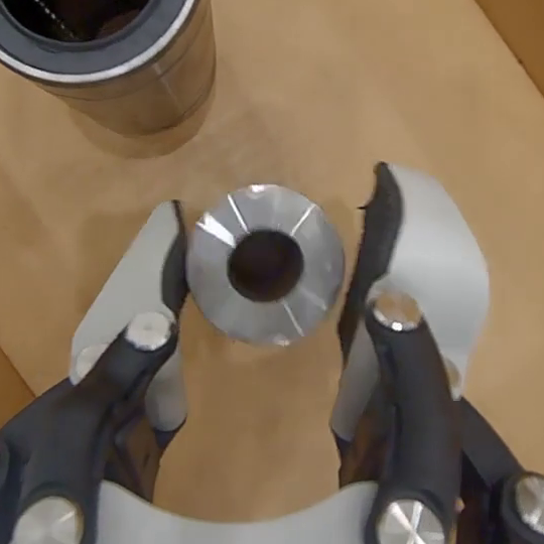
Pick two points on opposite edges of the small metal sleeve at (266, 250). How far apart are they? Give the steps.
Physical size ≈ 3.6 cm
Endpoints: (261, 344), (270, 185)
Size in the image = sqrt((270 - 261)^2 + (344 - 185)^2) = 159 px
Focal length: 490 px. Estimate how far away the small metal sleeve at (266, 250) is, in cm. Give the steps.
Distance = focal length * physical size / size in the image = 490 * 3.6 / 159 = 11.1 cm
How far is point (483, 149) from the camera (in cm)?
15.8
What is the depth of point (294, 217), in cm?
11.1
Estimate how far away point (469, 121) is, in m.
0.158
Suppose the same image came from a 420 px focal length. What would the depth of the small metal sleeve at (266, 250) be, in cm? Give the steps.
Distance = focal length * physical size / size in the image = 420 * 3.6 / 159 = 9.5 cm
